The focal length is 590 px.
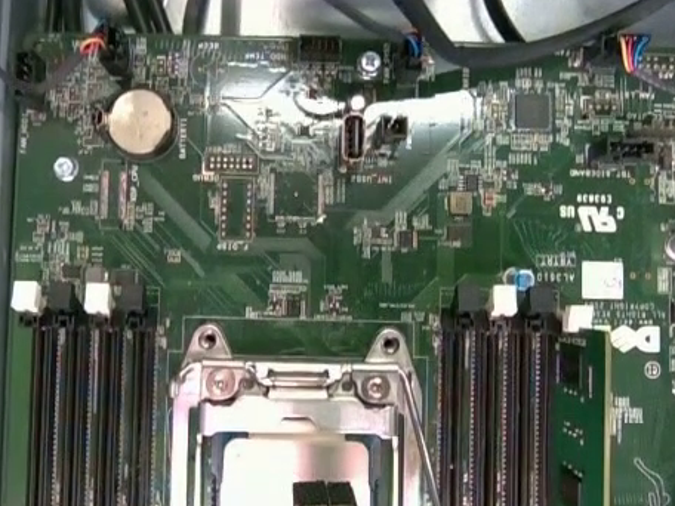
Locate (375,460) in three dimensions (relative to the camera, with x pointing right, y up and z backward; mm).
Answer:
(11, -62, -176)

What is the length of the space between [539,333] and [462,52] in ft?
0.281

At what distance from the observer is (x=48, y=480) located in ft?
0.553

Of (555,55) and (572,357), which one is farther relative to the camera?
(555,55)

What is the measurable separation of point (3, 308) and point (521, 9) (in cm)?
19.6

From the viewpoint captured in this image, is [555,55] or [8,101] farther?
[555,55]

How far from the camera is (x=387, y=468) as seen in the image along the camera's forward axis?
17.7 centimetres

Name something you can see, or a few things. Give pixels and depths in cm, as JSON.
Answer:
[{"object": "cpu", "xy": [258, 494], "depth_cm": 16.8}, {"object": "round coin battery", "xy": [139, 123], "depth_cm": 17.5}]

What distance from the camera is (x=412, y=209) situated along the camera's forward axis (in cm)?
18.6

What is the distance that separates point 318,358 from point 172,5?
0.131 metres

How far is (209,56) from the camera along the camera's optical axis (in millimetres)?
184

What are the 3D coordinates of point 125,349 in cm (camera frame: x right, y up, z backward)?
(-6.4, -2.9, -17.3)

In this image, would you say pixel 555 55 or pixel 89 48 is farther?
pixel 555 55

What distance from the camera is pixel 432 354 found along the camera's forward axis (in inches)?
7.19

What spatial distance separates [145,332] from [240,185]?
53 mm

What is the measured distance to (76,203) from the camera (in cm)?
17.7

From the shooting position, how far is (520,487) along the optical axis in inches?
7.06

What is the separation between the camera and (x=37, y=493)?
6.62 inches
